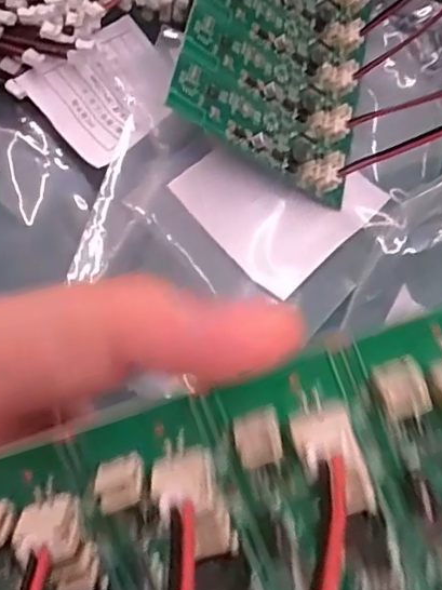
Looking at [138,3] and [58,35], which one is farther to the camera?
[138,3]

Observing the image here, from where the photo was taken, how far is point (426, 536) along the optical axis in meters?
0.11

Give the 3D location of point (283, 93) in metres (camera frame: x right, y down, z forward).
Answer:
(0.023, -0.075, 0.235)

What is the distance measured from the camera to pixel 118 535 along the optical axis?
0.10 m

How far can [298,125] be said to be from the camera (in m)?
0.24

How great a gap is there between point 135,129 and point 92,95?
0.082 ft

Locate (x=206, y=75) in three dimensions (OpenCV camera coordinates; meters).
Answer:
(-0.005, -0.075, 0.213)

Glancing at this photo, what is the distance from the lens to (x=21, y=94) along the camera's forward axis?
0.749 ft

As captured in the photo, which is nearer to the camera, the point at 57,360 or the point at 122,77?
the point at 57,360

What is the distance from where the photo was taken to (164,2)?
25.7 cm

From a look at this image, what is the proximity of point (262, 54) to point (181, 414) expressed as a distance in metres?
0.17

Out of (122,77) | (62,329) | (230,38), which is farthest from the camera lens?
(122,77)

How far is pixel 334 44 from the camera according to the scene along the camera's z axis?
25.4cm

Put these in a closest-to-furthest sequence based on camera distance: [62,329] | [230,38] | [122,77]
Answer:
[62,329], [230,38], [122,77]

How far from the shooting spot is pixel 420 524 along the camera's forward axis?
0.11 m

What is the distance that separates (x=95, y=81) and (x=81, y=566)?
0.19m

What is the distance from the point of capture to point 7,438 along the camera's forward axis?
0.10 m

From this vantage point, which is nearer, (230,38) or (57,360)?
(57,360)

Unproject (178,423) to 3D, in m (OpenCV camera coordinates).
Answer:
(-0.007, 0.020, 0.103)

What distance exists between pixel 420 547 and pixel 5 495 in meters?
0.07

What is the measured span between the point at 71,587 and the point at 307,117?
185mm

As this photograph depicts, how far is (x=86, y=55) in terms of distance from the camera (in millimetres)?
236
